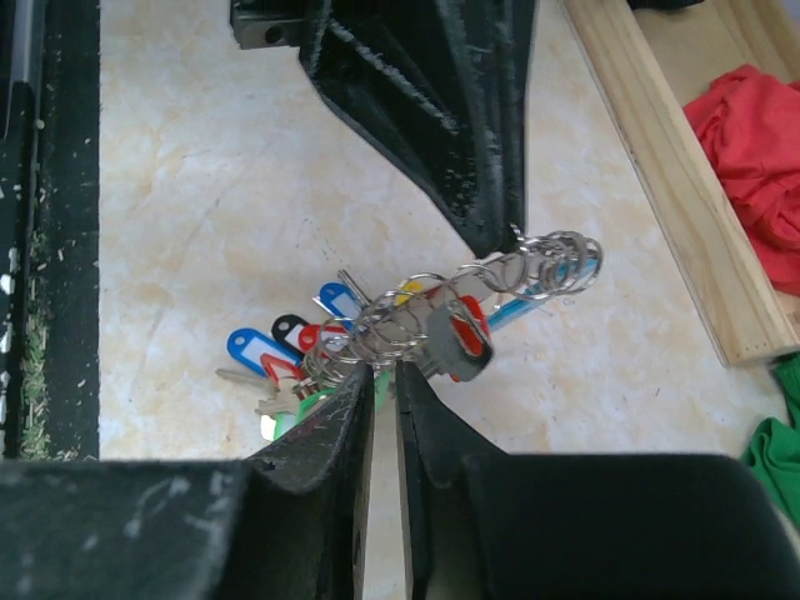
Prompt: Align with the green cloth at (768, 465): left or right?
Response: Right

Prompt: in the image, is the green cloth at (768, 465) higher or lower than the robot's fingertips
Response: Lower

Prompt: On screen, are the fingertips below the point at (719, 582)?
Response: No

